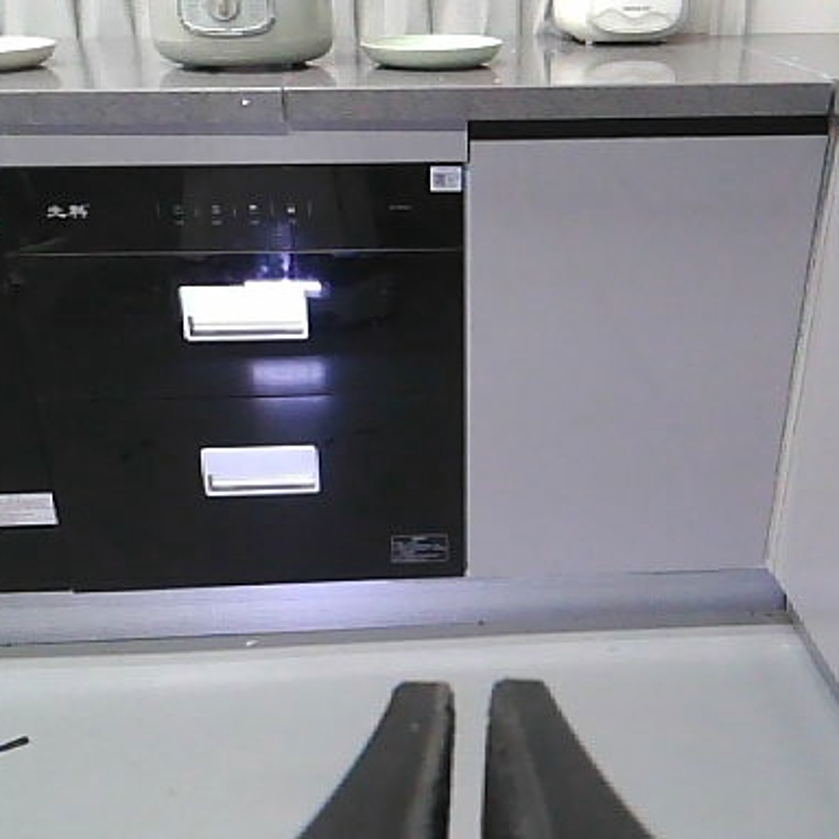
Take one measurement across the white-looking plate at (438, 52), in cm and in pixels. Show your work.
Real size ~ 17.3 cm
Opposite edges: (365, 52), (494, 52)
Size in the image = 494 - 365 = 129 px
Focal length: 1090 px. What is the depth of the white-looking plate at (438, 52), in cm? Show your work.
Depth = focal length * real size / size in the image = 1090 * 17.3 / 129 = 146.2 cm
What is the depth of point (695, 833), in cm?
133.2
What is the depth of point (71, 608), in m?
1.667
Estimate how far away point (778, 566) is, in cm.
164.8
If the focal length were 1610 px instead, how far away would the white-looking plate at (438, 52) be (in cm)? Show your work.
Depth = focal length * real size / size in the image = 1610 * 17.3 / 129 = 215.9 cm
